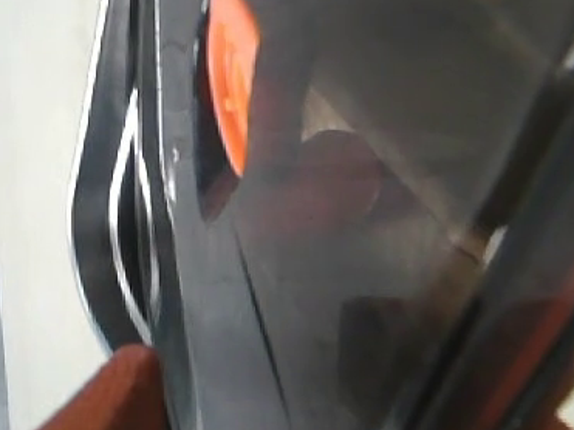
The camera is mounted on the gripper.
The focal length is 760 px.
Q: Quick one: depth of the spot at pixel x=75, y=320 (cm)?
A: about 45.6 cm
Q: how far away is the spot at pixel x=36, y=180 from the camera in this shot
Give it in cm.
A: about 46.6 cm
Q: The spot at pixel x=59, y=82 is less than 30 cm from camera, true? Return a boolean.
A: false
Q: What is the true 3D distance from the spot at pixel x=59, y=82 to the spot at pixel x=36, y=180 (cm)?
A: about 8.2 cm
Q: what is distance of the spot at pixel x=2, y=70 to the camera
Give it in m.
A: about 0.481 m
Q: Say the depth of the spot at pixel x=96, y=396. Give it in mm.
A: about 98 mm
